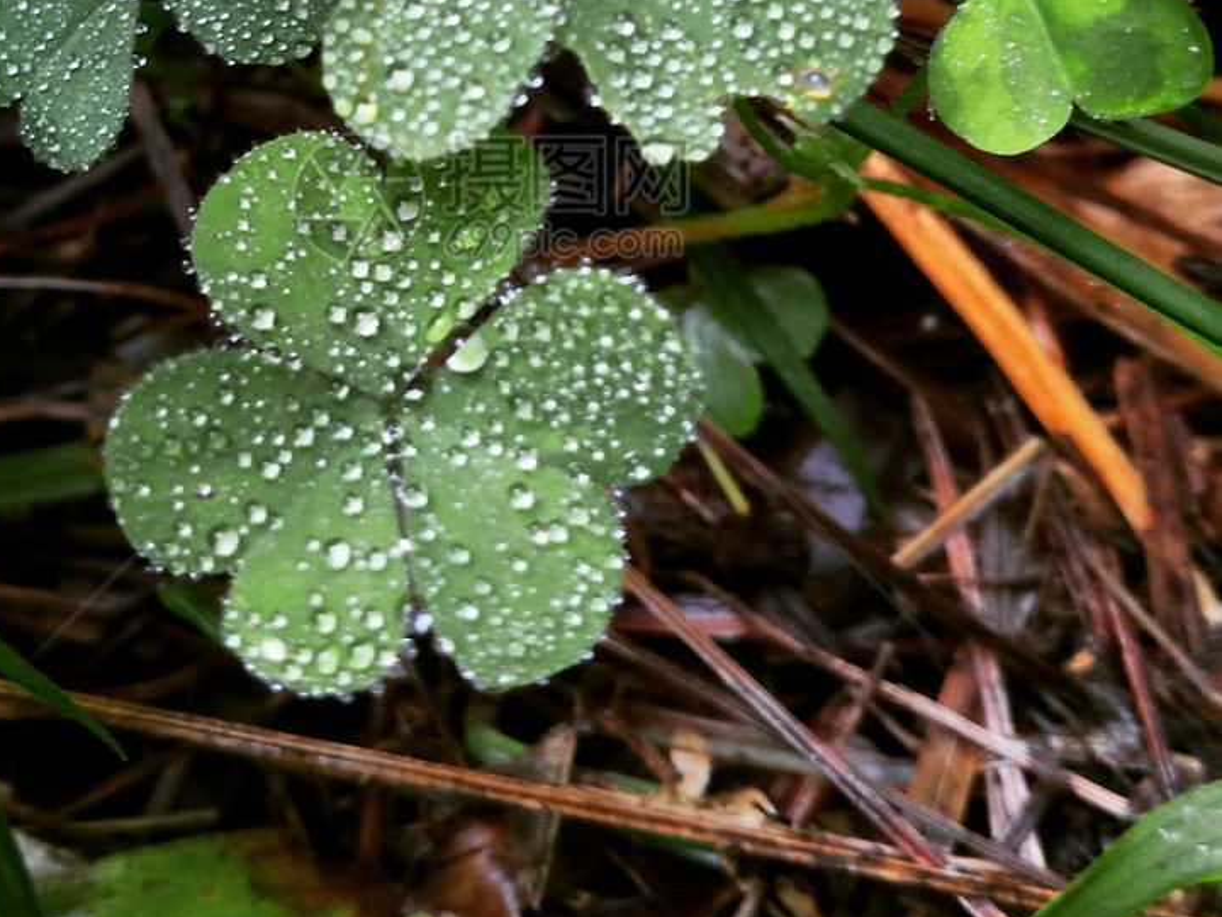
distance from camera to the dew-covered leaf at (540, 469)? (Unit: centimetres) Answer in JSON. -> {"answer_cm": 7.3}
Along the viewing direction, how far away is the surface at (560, 376)? (Unit: centimetres) Answer in JSON. -> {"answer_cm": 7.2}
Please give distance of the surface at (1019, 472) from the dew-covered leaf at (540, 469). (Unit: centimetres) Answer in JSON. -> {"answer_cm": 3.4}
What depth does the camera see the surface at (233, 520) at? (Unit: centimetres) Answer in JSON. -> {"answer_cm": 7.3}
How far do you reckon the surface at (233, 520) is from the surface at (560, 376)? (Unit: centimetres) Answer in JSON. -> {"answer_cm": 1.5}
